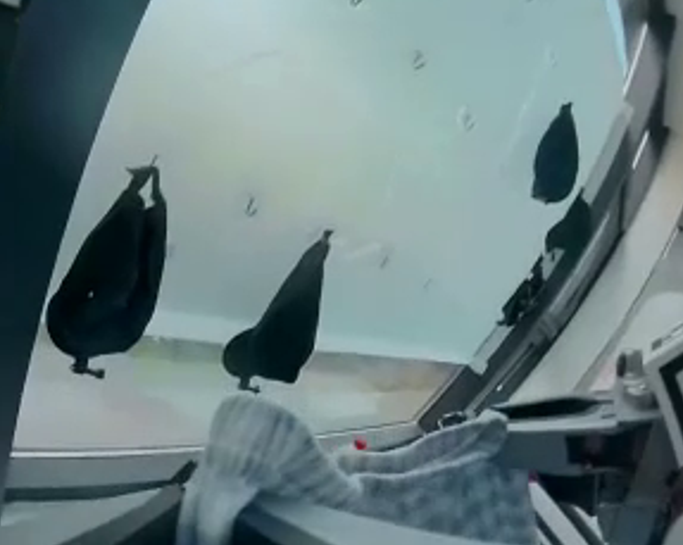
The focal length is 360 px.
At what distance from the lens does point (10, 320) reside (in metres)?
0.225

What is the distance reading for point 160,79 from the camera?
321mm

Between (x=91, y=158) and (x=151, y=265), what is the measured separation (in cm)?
14.5

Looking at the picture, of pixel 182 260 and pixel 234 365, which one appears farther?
pixel 234 365

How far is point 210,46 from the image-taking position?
0.342 meters

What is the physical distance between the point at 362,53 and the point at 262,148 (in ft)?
0.638

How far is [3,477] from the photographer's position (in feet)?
0.906

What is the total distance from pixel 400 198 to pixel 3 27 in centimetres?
61.7

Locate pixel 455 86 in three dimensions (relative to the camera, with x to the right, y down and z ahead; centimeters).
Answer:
(21.2, -31.6, 63.4)

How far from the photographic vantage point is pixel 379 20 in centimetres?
47.0

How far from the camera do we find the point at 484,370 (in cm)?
154.4

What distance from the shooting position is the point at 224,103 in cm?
38.3

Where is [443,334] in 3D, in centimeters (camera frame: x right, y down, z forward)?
(32.4, 18.7, 117.9)

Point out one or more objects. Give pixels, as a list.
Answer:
- cloth (241,472)

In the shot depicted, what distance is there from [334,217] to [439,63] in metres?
0.306

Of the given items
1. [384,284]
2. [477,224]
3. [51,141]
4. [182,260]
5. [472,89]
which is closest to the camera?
[51,141]

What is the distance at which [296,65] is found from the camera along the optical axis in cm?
42.2

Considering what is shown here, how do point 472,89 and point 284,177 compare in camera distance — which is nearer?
point 284,177
